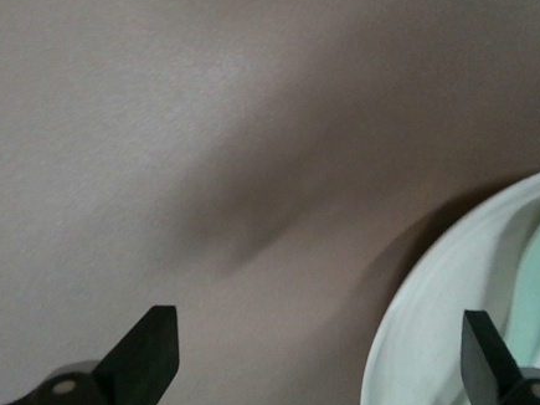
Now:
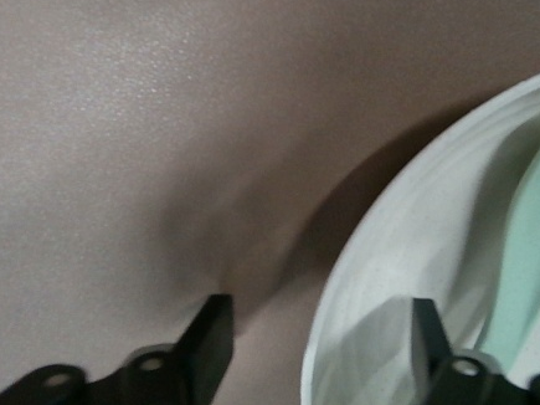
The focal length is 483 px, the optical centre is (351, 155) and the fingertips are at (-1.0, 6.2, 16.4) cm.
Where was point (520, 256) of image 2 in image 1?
[527, 302]
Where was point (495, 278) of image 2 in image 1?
[508, 318]
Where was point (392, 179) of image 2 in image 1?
[432, 240]
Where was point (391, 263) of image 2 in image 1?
[428, 305]
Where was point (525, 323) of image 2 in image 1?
[532, 355]
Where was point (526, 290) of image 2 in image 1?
[532, 329]
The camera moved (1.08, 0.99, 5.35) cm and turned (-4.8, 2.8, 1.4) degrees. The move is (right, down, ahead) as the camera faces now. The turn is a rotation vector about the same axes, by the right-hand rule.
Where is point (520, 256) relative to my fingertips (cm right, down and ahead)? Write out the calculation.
Match in image 1: (527, 302)
Lens distortion: small
Corrected for the turn = (527, 302) rotated by (4.8, -2.8, -1.4) degrees = (500, 253)
Disparity in x = 500 − 520 = -20 px
Pixels from centre = 500 − 351 = 149 px
Depth = (focal length × move right − pixels from centre × move ahead) ÷ disparity = (483 × 1.08 − 149 × 5.35) ÷ (-20) = (521.64 − 797.15) ÷ (-20) = -275.51 ÷ (-20) = 13.8 cm
Right of the camera = (x − centre x) × depth ÷ focal length = (520 − 351) × 13.8 ÷ 483 = 4.8 cm
Down from the camera = (y − centre y) × depth ÷ focal length = (256 − 155) × 13.8 ÷ 483 = 2.9 cm
Offset = (right, down, depth) − fingertips = (4.8, 2.9, 13.8) − (-1.0, 6.2, 16.4) = (5.8, -3.3, -2.6) cm
Between the fingers? no
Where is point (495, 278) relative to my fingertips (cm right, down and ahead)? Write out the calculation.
Match in image 1: (508, 318)
Lens distortion: small, but the shift is too small to rely on once the turn is undone
Estimated depth ≈ 15.3 cm
Right of the camera = (x − centre x) × depth ÷ focal length = (495 − 351) × 15.3 ÷ 483 = 4.6 cm
Down from the camera = (y − centre y) × depth ÷ focal length = (278 − 155) × 15.3 ÷ 483 = 3.9 cm
Offset = (right, down, depth) − fingertips = (4.6, 3.9, 15.3) − (-1.0, 6.2, 16.4) = (5.6, -2.3, -1.1) cm
Between the fingers? no
